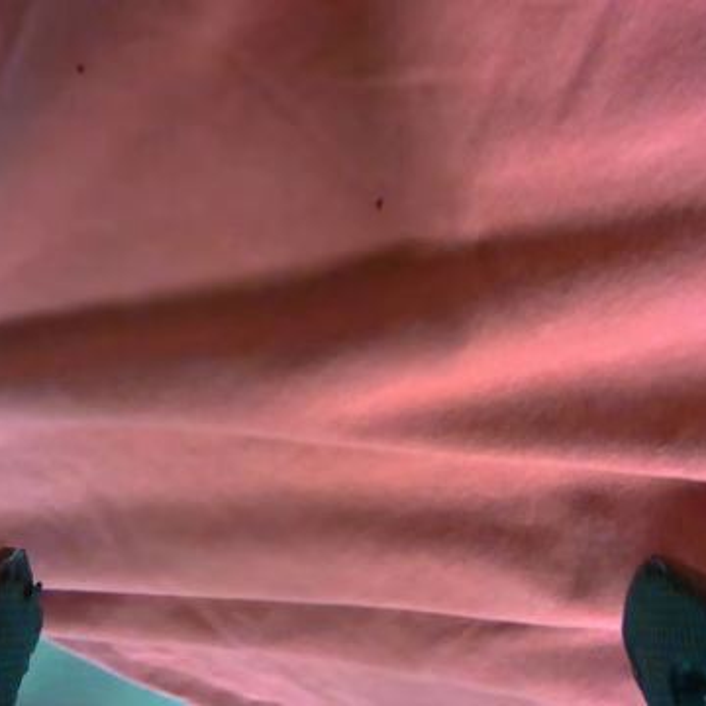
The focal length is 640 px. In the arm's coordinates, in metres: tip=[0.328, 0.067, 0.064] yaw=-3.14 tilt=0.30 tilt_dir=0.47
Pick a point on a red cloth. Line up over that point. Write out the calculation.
Red cloth: pixel (357, 312)
Spot straight below the gripper: (413, 339)
Gap right in the image ~ -0.014 m
Gap up in the image ~ 0.005 m
Image right, in the arm's axes = (cos(yaw), sin(yaw)) = (cos(-3.14), sin(-3.14)) = (-1.000, -0.002)
Image up, in the arm's axes = (-sin(yaw), cos(yaw)) = (0.002, -1.000)
Move = gap right * image right + gap up * image up = -0.014 * (-1.000, -0.002) + 0.005 * (0.002, -1.000) = (0.014, -0.005) m
Target = tip + move = (0.328, 0.067) + (0.014, -0.005) = (0.342, 0.062) m
Distance to move = sqrt(0.014**2 + (-0.005)**2) = 0.015 m
Lined up to begin with (within 0.02 m)? 0.015 < 0.02, so yes
